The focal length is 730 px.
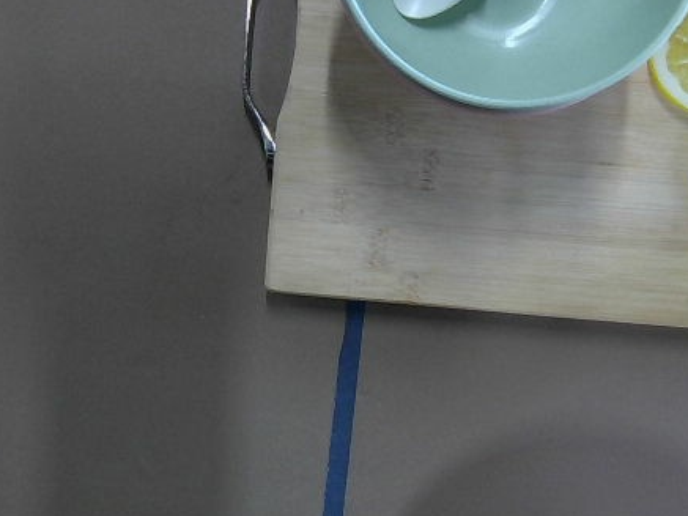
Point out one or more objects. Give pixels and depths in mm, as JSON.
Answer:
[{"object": "wooden board", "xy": [480, 217], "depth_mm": 336}, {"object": "bowl", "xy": [592, 10], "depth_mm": 295}]

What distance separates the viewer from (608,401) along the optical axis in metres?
0.348

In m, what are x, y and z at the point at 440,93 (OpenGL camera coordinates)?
(0.035, 0.061, -0.267)

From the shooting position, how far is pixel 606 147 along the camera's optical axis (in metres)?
0.335

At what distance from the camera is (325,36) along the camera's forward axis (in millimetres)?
332

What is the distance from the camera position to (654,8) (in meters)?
0.269

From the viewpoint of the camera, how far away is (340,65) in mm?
332

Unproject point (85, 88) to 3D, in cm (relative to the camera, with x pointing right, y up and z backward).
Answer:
(-12.1, 8.0, -34.3)

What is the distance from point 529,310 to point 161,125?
194 millimetres

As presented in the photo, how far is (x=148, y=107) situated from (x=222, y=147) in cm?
3.9

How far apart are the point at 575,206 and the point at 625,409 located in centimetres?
10.1

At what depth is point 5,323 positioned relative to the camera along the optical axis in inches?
13.70

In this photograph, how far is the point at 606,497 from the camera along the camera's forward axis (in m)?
0.350

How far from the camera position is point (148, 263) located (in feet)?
1.137

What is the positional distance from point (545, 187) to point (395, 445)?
0.141 m
